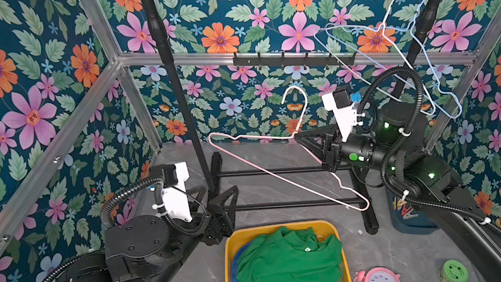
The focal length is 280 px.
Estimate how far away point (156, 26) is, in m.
0.571
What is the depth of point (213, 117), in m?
1.163
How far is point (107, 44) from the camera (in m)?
0.900
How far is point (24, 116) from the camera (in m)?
0.638
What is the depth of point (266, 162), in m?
1.168
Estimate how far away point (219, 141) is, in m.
1.256
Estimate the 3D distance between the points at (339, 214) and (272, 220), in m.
0.241
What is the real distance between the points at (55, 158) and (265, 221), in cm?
61.5
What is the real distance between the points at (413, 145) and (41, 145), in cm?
81.5
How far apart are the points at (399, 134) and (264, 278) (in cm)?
53.6
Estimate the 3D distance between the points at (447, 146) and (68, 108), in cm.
130.3
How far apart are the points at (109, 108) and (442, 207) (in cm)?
99.0
